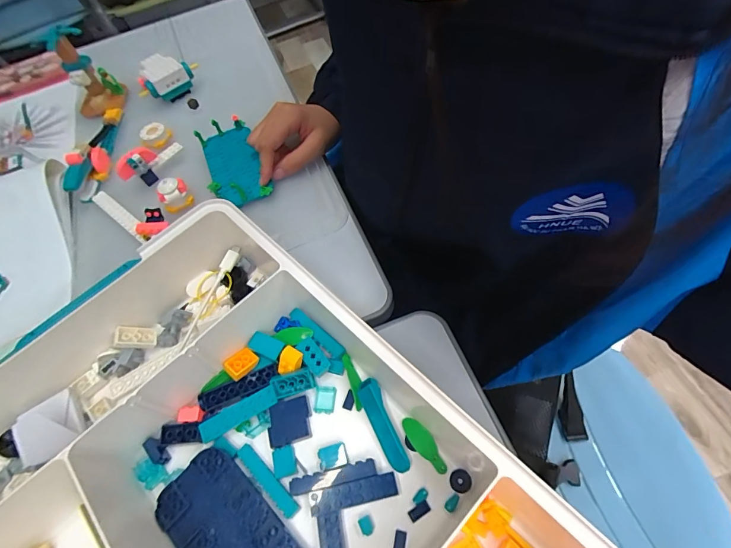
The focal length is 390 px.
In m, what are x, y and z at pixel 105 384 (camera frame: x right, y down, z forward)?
(-0.229, 0.098, 0.345)

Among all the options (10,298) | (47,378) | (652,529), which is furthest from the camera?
(652,529)

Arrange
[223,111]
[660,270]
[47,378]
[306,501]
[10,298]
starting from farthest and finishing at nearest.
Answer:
1. [223,111]
2. [10,298]
3. [47,378]
4. [306,501]
5. [660,270]

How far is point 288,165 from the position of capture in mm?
442

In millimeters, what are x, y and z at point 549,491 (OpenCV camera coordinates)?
(102, 121, 217)

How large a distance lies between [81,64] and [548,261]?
2.026 ft

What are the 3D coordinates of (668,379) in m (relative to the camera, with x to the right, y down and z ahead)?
(0.649, 0.226, 0.836)

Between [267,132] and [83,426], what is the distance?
1.048ft

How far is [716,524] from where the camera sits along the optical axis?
470 mm

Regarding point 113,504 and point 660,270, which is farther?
point 113,504

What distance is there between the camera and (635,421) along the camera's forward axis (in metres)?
0.53

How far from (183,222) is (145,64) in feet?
1.15

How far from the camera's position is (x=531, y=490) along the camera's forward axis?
0.22 m

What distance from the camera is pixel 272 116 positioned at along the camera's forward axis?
0.42 m

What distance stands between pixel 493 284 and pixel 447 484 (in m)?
0.18

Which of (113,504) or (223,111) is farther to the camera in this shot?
(223,111)

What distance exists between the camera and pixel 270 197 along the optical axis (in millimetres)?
433

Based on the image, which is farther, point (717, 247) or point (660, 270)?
point (660, 270)

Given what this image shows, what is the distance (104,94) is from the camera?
54.9 cm

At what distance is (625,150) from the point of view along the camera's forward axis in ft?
0.64

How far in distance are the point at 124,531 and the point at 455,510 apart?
0.24 m

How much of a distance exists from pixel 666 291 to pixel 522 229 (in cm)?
8.8

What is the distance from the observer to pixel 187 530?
0.28 metres
